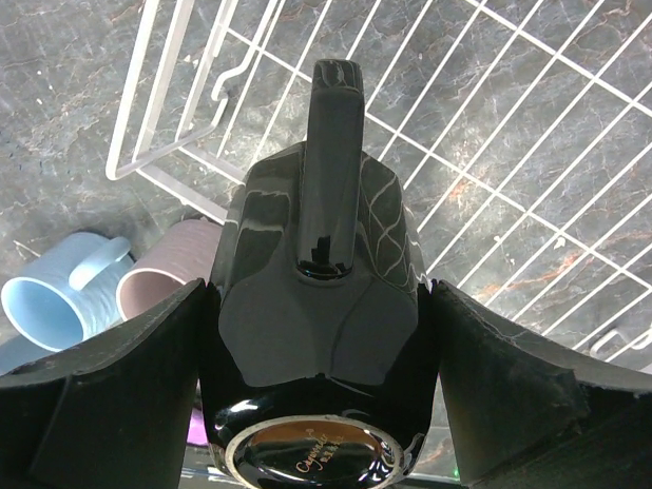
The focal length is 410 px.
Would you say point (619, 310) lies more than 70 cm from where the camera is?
no
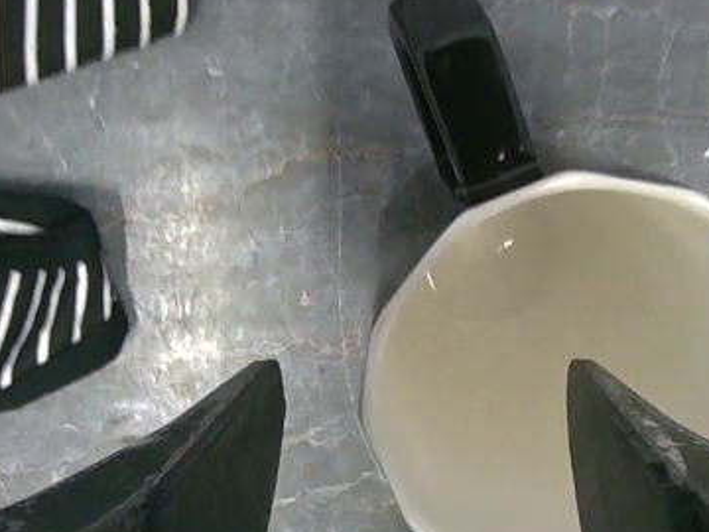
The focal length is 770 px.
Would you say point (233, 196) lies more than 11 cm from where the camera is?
yes
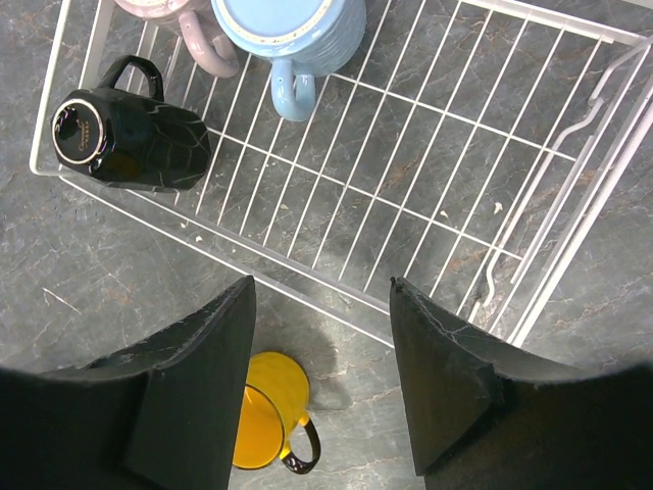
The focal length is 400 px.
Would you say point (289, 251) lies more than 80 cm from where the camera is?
no
